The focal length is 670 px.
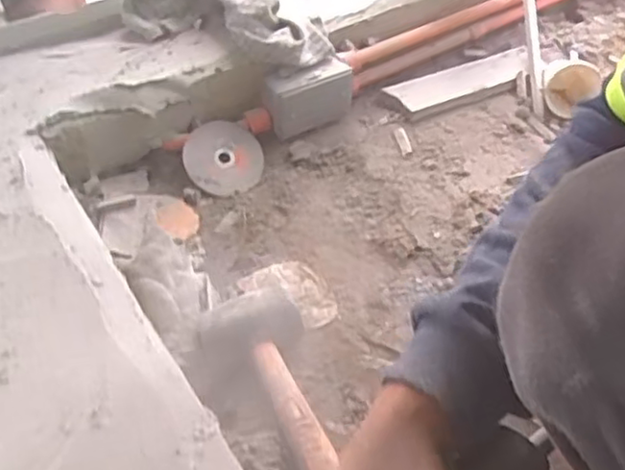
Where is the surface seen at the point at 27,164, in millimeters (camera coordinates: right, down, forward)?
(-304, -75, 714)

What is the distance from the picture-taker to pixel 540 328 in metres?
0.22

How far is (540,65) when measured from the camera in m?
1.02

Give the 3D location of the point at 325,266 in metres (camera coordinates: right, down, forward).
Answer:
(0.016, 0.036, 0.781)

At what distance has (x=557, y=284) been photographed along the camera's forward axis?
0.695 feet

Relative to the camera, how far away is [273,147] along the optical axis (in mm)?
906

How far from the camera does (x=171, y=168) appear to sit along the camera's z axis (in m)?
0.91

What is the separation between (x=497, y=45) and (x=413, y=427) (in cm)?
90.5

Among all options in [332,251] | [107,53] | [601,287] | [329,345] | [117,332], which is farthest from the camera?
[107,53]

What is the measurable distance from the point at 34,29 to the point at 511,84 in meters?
0.69

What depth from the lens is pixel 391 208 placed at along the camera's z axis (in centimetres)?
84.6

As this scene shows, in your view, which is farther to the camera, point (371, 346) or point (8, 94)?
point (8, 94)

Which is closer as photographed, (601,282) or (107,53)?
(601,282)

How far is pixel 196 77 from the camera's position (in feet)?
2.80

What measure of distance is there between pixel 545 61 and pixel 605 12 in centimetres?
27.8

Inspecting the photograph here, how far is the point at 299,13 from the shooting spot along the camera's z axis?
1.01 meters

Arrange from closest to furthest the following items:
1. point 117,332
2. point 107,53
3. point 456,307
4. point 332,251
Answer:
point 456,307 < point 117,332 < point 332,251 < point 107,53

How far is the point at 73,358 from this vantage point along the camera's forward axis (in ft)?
1.75

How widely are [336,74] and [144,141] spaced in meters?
0.27

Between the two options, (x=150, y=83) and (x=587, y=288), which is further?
(x=150, y=83)

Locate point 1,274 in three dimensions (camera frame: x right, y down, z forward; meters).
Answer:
(-0.276, 0.035, 0.600)

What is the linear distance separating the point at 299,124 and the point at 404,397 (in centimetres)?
64.3

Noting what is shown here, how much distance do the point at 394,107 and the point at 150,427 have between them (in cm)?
62.6
